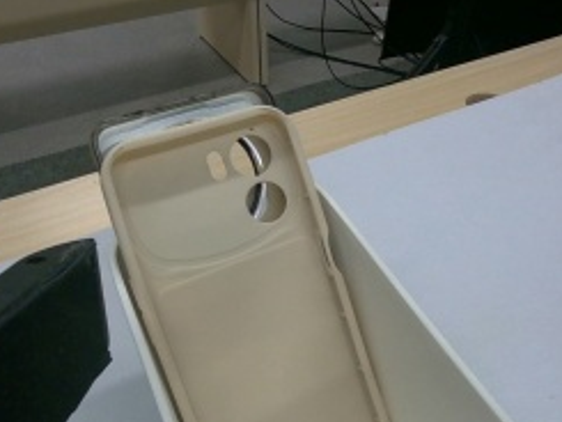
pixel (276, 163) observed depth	8.5 in.
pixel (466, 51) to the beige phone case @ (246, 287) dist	57.8 in.
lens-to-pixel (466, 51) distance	57.5 in.
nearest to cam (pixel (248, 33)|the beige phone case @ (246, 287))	The beige phone case @ (246, 287).
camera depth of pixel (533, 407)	9.6 in.
